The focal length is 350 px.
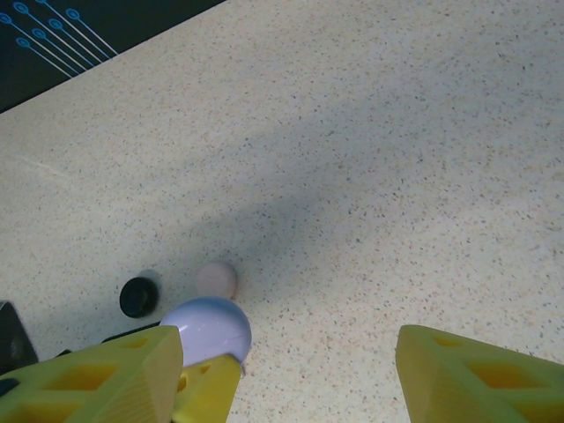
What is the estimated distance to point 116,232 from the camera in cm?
47.6

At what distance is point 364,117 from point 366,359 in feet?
0.820

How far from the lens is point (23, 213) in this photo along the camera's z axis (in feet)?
1.867

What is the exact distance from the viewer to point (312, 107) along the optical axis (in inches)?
16.23

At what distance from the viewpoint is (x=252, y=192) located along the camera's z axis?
410mm

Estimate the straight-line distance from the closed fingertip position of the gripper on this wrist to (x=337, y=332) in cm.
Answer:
25.4

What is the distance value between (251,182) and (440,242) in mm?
217

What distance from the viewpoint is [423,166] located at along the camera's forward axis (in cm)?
34.4

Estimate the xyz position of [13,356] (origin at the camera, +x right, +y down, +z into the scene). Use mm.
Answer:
(-121, 64, 154)

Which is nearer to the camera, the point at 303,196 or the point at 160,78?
the point at 303,196

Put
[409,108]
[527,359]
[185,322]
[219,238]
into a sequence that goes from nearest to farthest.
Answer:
[527,359], [185,322], [409,108], [219,238]

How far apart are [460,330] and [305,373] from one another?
0.146 meters

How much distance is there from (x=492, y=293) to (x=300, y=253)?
179 millimetres

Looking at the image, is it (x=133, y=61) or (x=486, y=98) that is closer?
(x=486, y=98)

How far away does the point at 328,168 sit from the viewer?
1.254 ft

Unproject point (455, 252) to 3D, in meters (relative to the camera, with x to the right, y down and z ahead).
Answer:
(0.156, 0.034, 0.311)

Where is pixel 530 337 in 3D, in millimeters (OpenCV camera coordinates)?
(198, 98, 273)

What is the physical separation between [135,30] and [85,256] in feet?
1.210

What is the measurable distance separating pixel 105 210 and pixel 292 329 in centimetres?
32.9

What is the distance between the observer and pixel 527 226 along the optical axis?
0.295 m

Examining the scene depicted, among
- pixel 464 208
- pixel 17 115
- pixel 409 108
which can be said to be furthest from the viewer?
pixel 17 115

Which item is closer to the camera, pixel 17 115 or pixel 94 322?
pixel 94 322

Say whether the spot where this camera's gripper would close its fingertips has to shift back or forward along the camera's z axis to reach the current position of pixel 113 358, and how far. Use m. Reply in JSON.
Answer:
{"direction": "back", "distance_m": 0.020}

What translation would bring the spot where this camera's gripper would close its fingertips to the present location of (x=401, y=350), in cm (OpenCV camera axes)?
(3.0, 0.1, -0.2)

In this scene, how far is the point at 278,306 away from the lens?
35.9 centimetres

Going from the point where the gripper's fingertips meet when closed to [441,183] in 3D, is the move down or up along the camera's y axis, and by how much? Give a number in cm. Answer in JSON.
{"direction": "up", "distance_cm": 6.5}

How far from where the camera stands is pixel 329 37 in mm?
432
